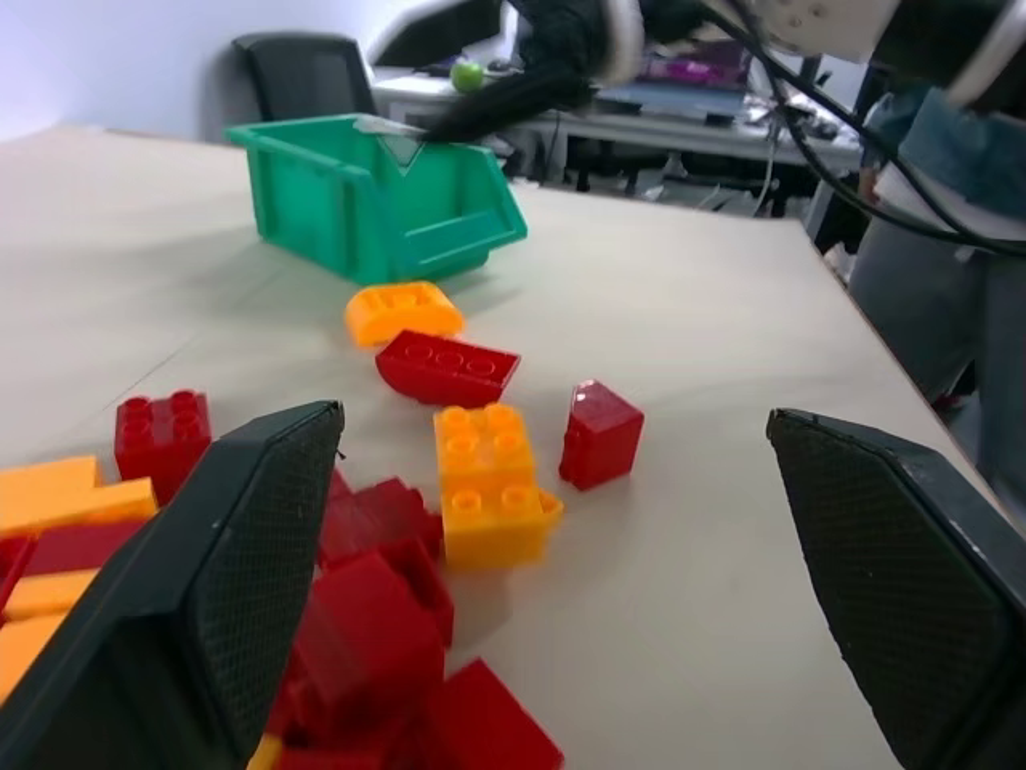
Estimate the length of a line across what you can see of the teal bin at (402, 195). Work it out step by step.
True span: about 17.5 cm
Endpoints: (255, 209), (506, 186)
Span in pixels = sqrt((506 - 255)^2 + (209 - 186)^2) = 252 px
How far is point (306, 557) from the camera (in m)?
0.085
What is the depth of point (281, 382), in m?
0.301
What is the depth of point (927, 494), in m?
0.067
